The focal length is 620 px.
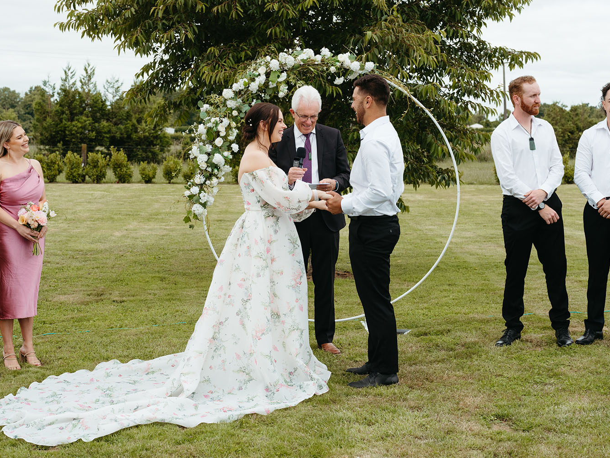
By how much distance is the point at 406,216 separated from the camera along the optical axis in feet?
62.8

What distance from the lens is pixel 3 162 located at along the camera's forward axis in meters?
5.38

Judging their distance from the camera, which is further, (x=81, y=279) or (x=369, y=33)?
(x=81, y=279)

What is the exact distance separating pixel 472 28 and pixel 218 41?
151 inches

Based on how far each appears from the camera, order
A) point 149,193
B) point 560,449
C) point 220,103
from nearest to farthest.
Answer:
point 560,449
point 220,103
point 149,193

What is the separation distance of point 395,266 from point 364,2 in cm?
502

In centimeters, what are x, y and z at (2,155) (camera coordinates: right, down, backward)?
(-266, -64, -540)

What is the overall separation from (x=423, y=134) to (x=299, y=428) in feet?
19.0

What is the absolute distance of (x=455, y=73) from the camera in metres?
8.49

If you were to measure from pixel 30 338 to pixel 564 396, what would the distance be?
454 centimetres

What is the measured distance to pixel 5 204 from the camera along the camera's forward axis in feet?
17.7

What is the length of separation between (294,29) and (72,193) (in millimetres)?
16891

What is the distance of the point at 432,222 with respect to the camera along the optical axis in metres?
17.9

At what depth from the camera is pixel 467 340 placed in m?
6.03

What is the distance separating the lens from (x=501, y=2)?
29.2 feet

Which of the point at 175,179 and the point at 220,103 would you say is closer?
the point at 220,103

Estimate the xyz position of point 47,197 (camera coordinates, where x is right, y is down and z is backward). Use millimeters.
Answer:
(-9028, -1100, -21557)

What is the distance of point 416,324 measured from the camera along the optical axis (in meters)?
6.85

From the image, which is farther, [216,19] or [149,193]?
[149,193]

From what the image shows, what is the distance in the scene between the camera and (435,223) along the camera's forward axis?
1761 cm

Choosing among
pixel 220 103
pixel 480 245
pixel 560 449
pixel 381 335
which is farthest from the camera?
pixel 480 245

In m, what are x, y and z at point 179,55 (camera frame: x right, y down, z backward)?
(-1.85, -2.56, -9.05)

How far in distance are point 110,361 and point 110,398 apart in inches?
37.1
